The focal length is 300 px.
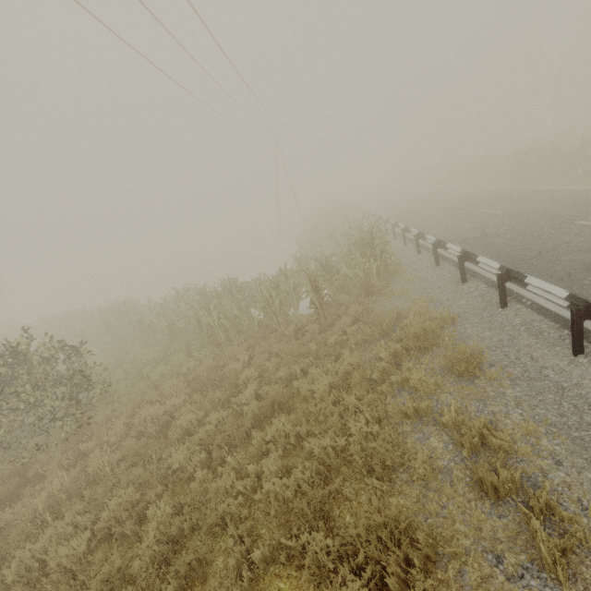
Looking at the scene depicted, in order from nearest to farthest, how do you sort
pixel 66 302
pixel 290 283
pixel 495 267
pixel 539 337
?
pixel 539 337 → pixel 495 267 → pixel 290 283 → pixel 66 302

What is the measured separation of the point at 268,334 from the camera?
9.77 m

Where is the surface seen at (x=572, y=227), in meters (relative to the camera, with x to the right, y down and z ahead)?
(8.54, -2.09, 9.09)

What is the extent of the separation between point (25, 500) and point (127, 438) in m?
1.95

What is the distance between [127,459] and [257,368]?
3316mm

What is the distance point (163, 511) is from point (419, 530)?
11.9 feet

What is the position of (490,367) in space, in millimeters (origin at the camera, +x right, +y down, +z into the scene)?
(3516, 1289, 5320)

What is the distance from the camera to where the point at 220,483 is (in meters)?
4.69

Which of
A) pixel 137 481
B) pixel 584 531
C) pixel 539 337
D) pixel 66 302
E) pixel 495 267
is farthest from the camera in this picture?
pixel 66 302

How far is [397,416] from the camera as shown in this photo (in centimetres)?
508

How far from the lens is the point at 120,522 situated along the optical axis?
4852mm

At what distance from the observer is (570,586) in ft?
8.59

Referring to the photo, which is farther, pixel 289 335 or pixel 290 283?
pixel 290 283

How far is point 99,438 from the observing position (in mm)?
7102

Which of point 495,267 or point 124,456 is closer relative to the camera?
point 124,456

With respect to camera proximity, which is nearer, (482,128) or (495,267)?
(495,267)

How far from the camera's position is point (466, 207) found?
16.5 m

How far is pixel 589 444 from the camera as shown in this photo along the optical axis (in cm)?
362
